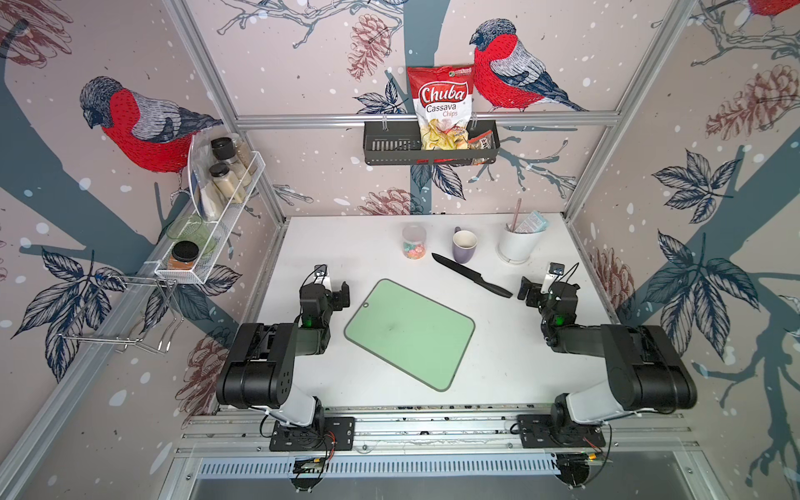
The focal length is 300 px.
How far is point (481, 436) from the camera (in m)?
0.75
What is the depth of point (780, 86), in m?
0.55
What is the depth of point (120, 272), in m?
0.61
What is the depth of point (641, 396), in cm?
43.8
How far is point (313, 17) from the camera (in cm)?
77.2
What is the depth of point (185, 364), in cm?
77.2
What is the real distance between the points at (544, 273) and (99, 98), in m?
1.22
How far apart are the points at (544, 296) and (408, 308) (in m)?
0.40
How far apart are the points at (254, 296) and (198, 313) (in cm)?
24.0
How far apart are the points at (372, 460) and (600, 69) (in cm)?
120.0
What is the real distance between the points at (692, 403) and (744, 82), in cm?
63.5
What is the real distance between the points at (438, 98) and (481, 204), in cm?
54.1
